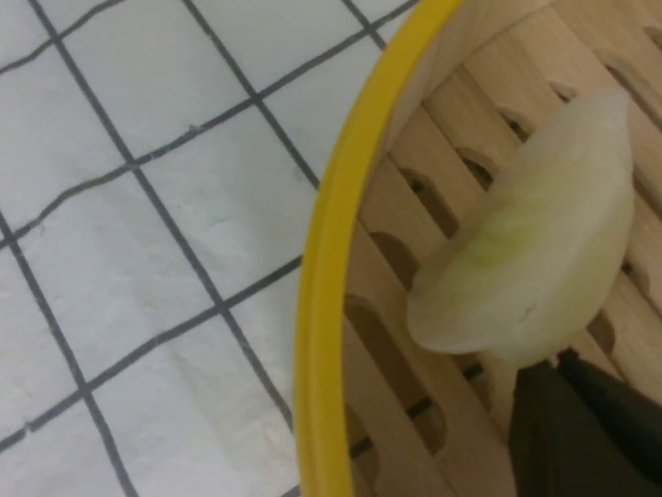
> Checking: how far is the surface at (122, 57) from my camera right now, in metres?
0.189
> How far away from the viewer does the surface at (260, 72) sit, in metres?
0.187
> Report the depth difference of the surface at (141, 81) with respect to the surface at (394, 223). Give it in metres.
0.047
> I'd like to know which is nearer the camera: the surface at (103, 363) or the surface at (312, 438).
surface at (312, 438)
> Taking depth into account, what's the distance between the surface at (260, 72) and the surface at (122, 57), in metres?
0.043
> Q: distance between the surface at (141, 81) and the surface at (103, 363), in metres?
0.083
